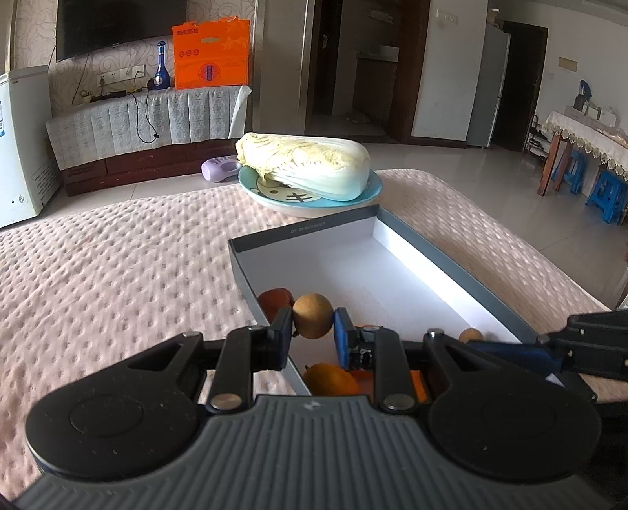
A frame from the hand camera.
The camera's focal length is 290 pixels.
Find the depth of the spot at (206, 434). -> Approx. 0.048 m
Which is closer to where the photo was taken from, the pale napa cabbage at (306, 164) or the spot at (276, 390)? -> The spot at (276, 390)
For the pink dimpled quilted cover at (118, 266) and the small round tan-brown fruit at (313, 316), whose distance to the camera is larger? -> The pink dimpled quilted cover
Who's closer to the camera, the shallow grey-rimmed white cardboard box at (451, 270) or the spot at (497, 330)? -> The spot at (497, 330)
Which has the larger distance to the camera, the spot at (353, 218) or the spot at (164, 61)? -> The spot at (164, 61)
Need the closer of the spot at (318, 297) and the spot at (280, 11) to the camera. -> The spot at (318, 297)
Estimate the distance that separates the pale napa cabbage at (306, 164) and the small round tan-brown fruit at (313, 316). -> Approx. 0.268 m
